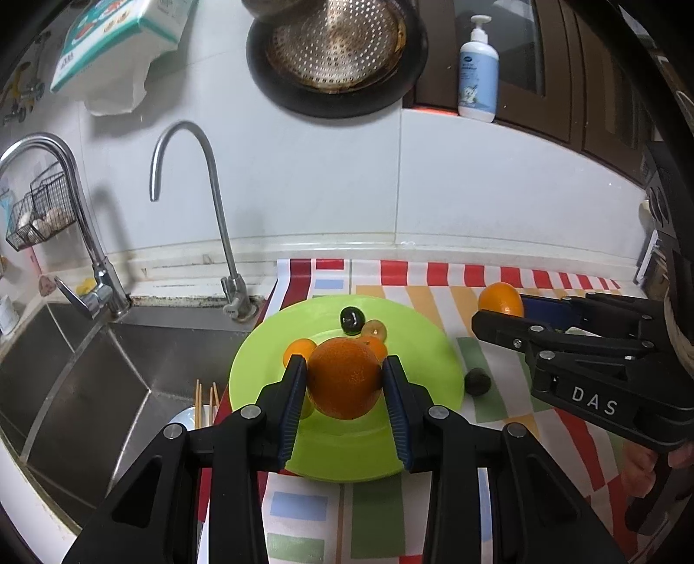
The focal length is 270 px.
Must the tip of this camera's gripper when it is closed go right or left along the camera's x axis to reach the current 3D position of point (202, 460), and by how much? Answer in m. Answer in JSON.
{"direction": "left", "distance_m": 0.042}

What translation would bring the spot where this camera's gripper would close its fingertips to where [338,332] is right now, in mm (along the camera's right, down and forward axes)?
(-6, 7, 167)

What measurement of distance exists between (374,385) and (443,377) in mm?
147

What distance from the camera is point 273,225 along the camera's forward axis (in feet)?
1.26

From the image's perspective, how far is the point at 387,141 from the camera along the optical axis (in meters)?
0.31

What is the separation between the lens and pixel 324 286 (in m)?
0.39

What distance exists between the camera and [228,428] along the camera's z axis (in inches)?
2.57

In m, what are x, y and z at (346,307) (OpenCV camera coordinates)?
(0.003, 0.014, 0.293)

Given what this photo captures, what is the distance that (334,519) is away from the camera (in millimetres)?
140

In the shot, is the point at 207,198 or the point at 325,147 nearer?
the point at 325,147

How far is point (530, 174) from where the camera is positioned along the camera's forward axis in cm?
31.5

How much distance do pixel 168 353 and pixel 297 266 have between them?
0.864 ft

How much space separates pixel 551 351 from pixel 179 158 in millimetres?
472

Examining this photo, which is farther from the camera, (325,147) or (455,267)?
(455,267)

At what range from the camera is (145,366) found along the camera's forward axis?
39.8cm

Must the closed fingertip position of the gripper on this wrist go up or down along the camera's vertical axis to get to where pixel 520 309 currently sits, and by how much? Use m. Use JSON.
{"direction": "up", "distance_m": 0.026}

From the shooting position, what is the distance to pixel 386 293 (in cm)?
36.8

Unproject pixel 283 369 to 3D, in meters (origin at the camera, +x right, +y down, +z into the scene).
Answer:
(-0.059, 0.074, 0.253)

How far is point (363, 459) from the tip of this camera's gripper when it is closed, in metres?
0.10

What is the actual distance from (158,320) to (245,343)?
0.691 ft

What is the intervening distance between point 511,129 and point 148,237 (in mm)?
637

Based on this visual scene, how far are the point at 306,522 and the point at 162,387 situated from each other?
45.6 cm

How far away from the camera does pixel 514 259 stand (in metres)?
0.39

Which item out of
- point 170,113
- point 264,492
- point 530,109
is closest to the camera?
point 264,492

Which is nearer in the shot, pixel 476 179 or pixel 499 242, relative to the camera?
pixel 476 179

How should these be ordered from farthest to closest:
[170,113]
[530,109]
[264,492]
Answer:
[530,109]
[170,113]
[264,492]

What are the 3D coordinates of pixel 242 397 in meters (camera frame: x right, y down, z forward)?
(-0.089, 0.091, 0.211)
